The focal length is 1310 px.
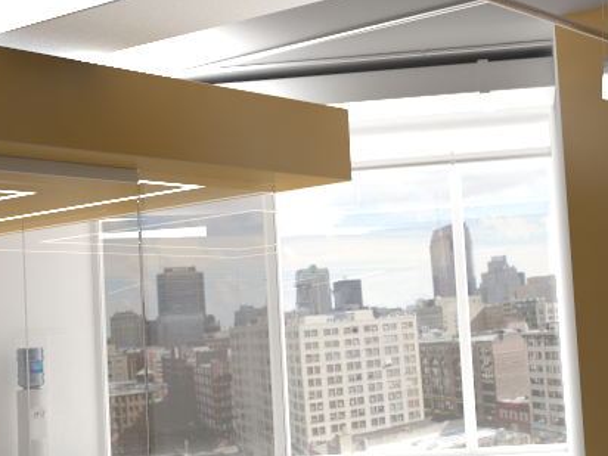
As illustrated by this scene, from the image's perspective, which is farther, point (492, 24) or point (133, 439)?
point (492, 24)

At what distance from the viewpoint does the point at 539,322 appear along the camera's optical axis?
63.2 feet

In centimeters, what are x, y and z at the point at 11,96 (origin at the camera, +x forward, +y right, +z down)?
(961, -211, -95)

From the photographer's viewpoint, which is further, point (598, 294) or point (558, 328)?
point (558, 328)

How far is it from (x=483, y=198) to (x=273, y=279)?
25.8 feet

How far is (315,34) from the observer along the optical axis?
11.8 metres

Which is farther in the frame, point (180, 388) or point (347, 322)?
point (347, 322)

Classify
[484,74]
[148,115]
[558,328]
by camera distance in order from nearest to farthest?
[148,115]
[484,74]
[558,328]

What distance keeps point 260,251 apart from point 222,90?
1.70 metres

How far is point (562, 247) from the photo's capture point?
13964 millimetres

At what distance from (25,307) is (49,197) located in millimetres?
905

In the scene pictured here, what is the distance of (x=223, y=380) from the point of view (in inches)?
460

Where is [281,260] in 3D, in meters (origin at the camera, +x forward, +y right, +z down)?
(20.04, -0.34, 0.50)

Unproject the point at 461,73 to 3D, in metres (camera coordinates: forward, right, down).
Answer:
(12.82, 1.55, -1.53)

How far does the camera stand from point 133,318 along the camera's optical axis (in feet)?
36.0

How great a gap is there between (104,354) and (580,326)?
4.05m

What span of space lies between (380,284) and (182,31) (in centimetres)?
1058

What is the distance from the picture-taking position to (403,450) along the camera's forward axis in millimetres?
19459

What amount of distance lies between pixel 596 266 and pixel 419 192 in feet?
28.4

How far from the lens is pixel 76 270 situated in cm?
1055

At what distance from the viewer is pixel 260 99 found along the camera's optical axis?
1170 cm

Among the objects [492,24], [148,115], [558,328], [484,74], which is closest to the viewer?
[148,115]

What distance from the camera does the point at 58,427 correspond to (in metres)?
10.3
